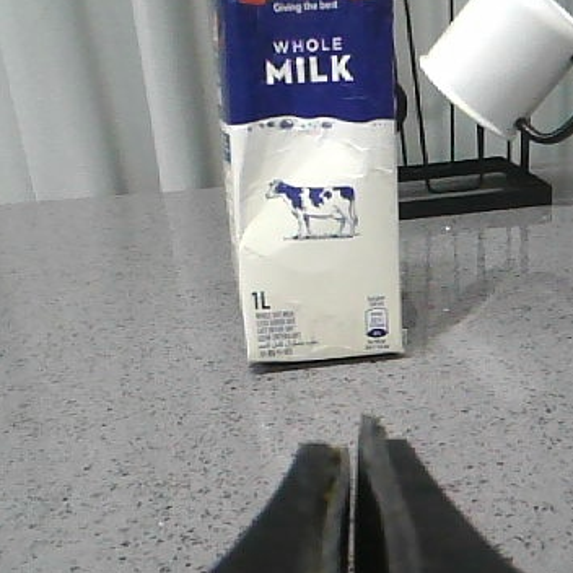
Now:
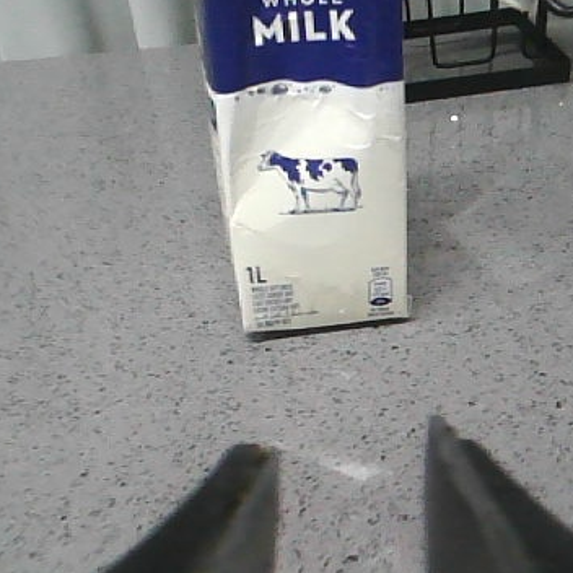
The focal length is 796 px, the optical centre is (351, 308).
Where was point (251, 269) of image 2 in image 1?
[256, 294]
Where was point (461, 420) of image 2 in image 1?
[454, 423]
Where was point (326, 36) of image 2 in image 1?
[327, 78]
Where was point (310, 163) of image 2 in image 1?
[312, 191]
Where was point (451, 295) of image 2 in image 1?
[445, 339]
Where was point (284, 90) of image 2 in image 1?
[290, 125]
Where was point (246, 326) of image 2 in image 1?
[250, 355]
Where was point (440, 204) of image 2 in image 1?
[434, 281]
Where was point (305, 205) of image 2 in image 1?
[307, 231]
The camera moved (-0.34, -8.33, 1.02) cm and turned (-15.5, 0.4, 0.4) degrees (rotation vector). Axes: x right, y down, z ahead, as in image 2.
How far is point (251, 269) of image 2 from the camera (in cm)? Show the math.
Match in image 1: (256, 294)
Lens distortion: small
With the camera's turn undone = (256, 294) rotated by (15.5, -0.4, -0.4) degrees = (245, 73)
Shift in y = 73 − 269 = -196 px
Pixels from centre = 73 − 308 = -235 px
Depth = (focal length × move down − pixels from centre × move ahead) / shift = (796 × (-8.33) − (-235) × 1.02) / (-196) = (-6630.68 − (-239.7)) / (-196) = -6390.98 / (-196) = 32.6 cm
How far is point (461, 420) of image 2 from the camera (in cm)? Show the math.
Match in image 1: (454, 423)
Lens distortion: small
With the camera's turn undone = (454, 423) rotated by (15.5, -0.4, -0.4) degrees = (448, 206)
Shift in y = 206 − 420 = -214 px
Pixels from centre = 206 − 308 = -102 px
Depth = (focal length × move down − pixels from centre × move ahead) / shift = (796 × (-8.33) − (-102) × 1.02) / (-214) = (-6630.68 − (-104.04)) / (-214) = -6526.64 / (-214) = 30.5 cm
